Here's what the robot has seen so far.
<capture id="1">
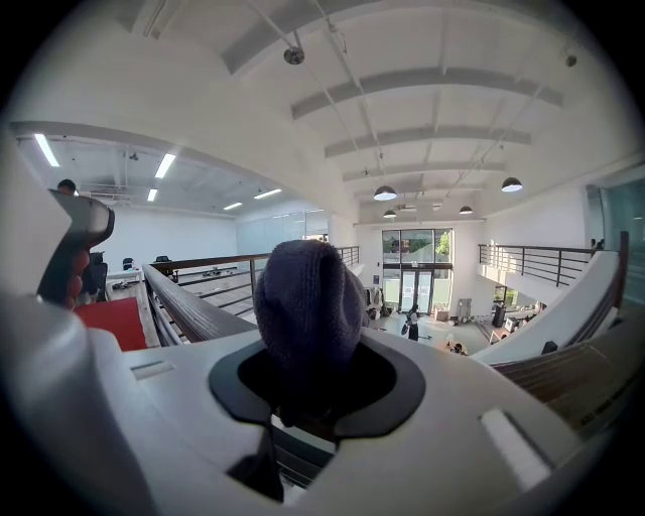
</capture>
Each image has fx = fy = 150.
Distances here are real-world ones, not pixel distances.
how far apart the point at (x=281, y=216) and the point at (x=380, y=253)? 482 cm
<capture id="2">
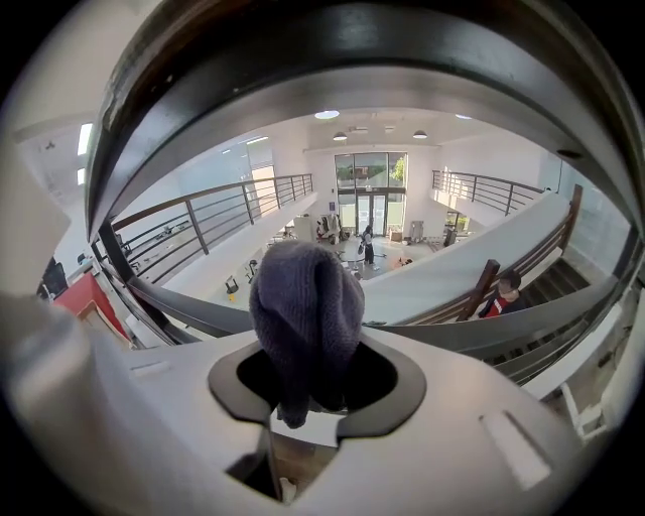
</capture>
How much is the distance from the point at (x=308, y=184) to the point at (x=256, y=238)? 497 cm
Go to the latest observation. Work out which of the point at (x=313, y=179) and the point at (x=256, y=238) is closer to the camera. The point at (x=256, y=238)
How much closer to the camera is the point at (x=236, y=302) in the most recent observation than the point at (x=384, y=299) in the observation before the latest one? 226 cm
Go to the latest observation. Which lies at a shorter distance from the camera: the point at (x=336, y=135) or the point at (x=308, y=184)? The point at (x=336, y=135)
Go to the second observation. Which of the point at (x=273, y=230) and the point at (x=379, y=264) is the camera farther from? The point at (x=379, y=264)
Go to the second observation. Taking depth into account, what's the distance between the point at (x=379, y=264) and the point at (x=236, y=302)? 560 cm
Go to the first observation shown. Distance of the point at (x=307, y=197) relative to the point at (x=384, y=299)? 641 cm
